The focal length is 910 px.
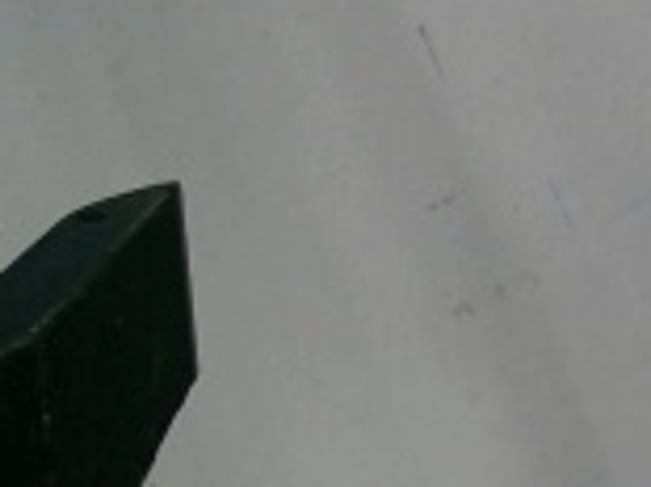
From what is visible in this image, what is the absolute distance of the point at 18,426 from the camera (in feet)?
0.233

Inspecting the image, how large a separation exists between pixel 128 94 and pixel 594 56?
11.9cm

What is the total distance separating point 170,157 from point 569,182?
10.1 cm

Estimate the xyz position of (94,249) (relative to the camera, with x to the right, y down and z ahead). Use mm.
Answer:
(-20, 0, 86)

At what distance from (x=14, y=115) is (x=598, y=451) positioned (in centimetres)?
17.0

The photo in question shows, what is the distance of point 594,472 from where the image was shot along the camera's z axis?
0.224m

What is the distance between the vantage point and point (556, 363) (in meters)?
0.226

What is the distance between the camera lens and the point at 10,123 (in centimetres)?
24.1

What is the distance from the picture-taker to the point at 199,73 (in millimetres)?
236

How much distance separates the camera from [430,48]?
0.754ft

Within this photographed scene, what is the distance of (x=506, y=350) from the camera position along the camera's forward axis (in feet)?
0.745

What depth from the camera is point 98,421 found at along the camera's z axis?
8.2 cm

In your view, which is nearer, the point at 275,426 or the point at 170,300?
the point at 170,300

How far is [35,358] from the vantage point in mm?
71

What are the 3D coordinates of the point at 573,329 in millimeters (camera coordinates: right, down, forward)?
(63, 22, 225)

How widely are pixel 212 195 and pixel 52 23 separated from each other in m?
0.061

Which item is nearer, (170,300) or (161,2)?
(170,300)

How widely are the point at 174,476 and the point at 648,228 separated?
0.134 m

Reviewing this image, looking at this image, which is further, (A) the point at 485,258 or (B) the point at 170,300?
(A) the point at 485,258

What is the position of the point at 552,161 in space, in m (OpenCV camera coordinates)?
(0.058, -0.021, 0.226)

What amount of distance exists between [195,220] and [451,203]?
2.54 inches
